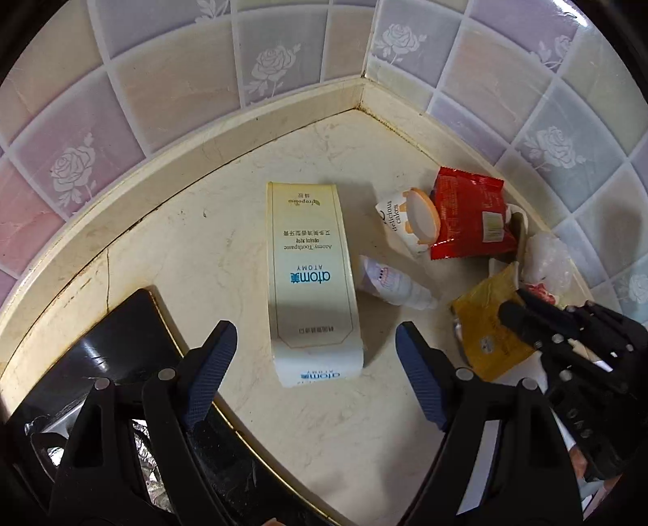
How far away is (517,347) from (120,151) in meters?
0.337

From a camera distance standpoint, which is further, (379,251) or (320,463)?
(379,251)

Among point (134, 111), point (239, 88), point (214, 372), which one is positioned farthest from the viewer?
point (239, 88)

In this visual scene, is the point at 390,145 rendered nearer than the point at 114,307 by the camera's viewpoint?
No

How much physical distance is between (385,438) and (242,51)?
0.326 metres

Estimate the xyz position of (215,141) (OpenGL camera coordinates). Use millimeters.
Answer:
(-94, 107, -197)

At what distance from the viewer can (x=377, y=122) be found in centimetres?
27.6

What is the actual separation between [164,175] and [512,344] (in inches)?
12.20

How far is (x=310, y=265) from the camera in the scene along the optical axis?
145 mm

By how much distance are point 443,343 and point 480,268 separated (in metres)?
0.084

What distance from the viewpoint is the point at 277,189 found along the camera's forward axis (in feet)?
0.537

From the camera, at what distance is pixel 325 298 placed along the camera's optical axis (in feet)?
0.452

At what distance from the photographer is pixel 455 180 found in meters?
0.197

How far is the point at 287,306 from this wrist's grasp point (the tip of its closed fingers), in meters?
0.019

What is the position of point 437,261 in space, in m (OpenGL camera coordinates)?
(0.104, -0.003, -0.198)

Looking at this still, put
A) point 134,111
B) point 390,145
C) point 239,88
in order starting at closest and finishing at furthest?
1. point 134,111
2. point 239,88
3. point 390,145

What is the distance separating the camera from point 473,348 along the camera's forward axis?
0.152m

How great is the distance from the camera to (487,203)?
0.585 ft

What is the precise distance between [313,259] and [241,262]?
69 millimetres

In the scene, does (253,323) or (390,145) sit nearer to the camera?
(253,323)

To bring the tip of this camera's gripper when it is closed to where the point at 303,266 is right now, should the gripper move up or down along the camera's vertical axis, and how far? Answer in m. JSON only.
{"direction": "up", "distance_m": 0.030}

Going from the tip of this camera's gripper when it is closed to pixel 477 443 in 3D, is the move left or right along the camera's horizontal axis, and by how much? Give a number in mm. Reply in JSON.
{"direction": "right", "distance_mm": 42}

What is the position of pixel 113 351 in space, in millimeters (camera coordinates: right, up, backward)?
(-166, -76, -141)

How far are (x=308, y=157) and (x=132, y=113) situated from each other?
6.82 inches

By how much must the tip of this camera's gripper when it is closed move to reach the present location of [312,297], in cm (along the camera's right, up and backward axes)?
(-0.3, 1.3, -0.7)

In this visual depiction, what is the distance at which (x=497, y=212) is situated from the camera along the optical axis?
173mm

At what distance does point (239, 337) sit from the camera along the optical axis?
162mm
